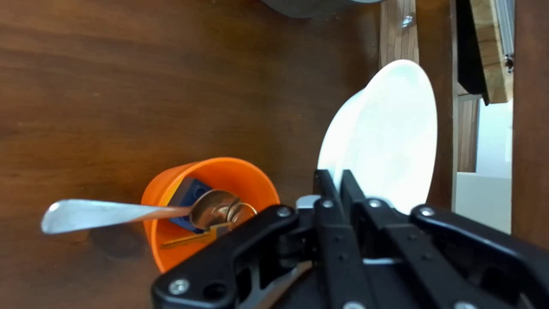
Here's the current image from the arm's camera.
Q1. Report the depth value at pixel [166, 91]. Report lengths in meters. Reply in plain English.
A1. The camera is separated from pixel [166, 91] by 0.245 meters.

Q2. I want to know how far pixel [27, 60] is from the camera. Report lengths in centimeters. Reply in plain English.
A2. Pixel [27, 60] is at a depth of 19.9 centimeters.

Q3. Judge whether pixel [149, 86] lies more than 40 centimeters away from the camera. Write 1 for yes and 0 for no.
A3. 0

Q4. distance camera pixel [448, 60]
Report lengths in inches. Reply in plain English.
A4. In camera coordinates, pixel [448, 60] has a depth of 14.5 inches.

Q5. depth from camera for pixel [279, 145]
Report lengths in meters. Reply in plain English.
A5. Pixel [279, 145] has a depth from the camera of 0.303 meters.

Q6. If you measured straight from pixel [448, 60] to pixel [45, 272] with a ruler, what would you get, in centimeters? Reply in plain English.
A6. As the crow flies, pixel [448, 60] to pixel [45, 272] is 43.1 centimeters.

